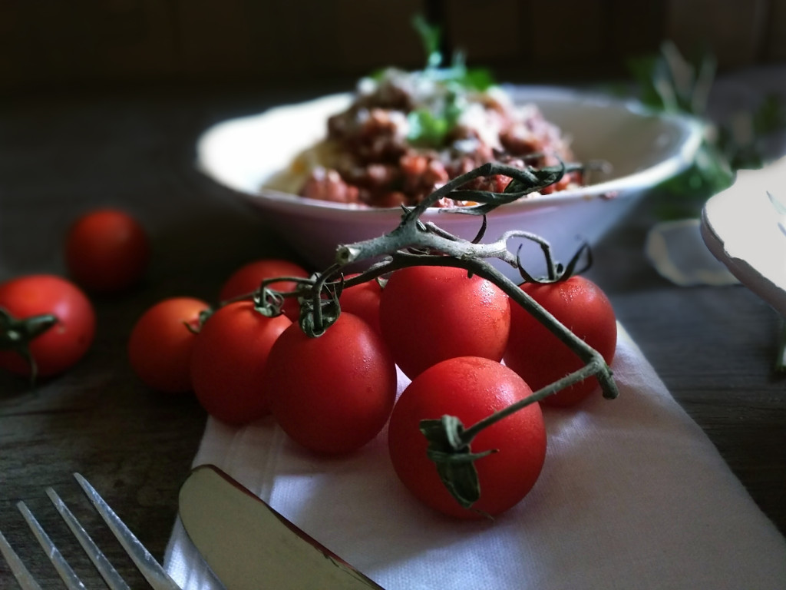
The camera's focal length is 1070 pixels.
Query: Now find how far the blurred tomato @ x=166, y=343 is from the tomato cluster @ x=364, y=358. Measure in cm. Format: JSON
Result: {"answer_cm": 8.2}
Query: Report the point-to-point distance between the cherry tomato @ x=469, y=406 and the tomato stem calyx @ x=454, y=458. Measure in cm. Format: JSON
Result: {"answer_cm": 2.5}
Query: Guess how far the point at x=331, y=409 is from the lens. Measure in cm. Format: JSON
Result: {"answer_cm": 27.5}
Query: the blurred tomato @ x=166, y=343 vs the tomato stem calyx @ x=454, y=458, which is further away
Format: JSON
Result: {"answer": "blurred tomato"}
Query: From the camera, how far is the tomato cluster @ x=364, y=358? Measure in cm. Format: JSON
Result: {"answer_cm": 27.7}
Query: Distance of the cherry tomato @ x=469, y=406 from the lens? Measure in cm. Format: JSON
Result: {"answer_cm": 25.9}
